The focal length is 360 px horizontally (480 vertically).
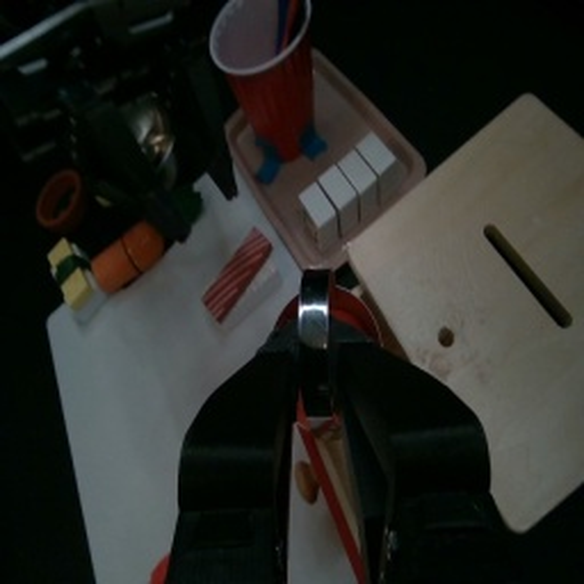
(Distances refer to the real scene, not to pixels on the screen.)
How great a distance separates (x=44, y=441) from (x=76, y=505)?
2.88 inches

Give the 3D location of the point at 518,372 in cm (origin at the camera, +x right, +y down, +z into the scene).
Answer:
(11.4, 3.2, 18.0)

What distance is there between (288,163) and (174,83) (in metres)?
0.15

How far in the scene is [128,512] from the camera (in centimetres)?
31.5

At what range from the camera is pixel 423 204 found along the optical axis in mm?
222

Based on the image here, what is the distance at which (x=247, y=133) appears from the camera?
1.388ft

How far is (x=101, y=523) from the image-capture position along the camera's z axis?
0.32 meters

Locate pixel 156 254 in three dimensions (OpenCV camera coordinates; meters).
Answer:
(-0.152, -0.029, 0.394)

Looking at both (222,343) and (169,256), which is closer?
(222,343)

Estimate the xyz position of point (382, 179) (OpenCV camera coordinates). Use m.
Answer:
(0.079, -0.075, 0.323)

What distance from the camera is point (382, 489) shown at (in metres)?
0.10

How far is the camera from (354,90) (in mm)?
388

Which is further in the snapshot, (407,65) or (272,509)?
(407,65)

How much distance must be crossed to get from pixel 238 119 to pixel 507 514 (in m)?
0.38

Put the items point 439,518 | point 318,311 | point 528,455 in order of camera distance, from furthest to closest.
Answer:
1. point 528,455
2. point 318,311
3. point 439,518

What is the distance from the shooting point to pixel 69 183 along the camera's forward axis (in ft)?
1.58

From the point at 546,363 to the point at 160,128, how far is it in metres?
0.44

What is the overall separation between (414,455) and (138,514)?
1.033ft

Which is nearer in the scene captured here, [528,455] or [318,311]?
[318,311]

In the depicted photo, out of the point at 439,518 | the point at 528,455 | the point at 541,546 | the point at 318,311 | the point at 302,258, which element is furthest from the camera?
the point at 302,258

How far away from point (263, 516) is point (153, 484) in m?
0.29

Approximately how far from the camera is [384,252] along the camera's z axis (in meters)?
0.22

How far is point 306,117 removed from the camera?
0.36 metres
